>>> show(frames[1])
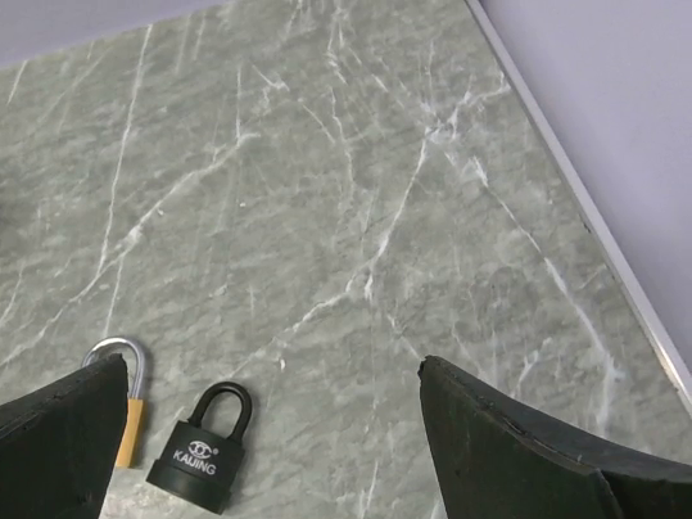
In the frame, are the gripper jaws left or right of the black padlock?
Right.

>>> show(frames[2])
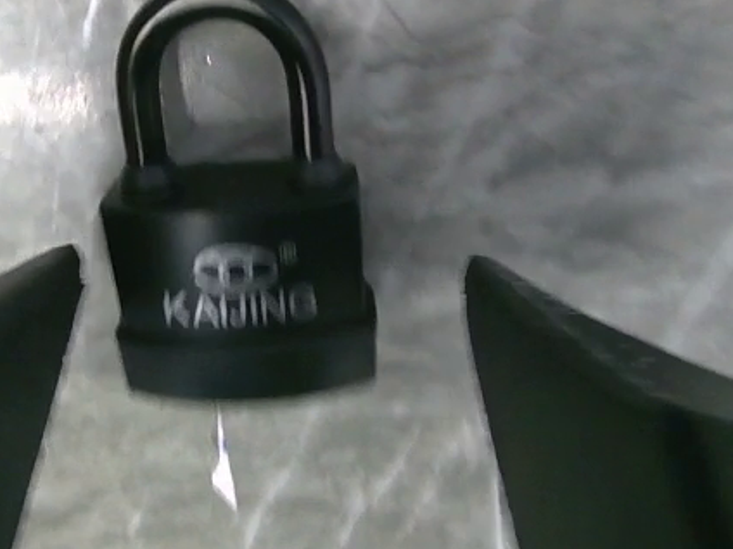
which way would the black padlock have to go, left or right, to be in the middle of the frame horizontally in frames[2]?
Right.

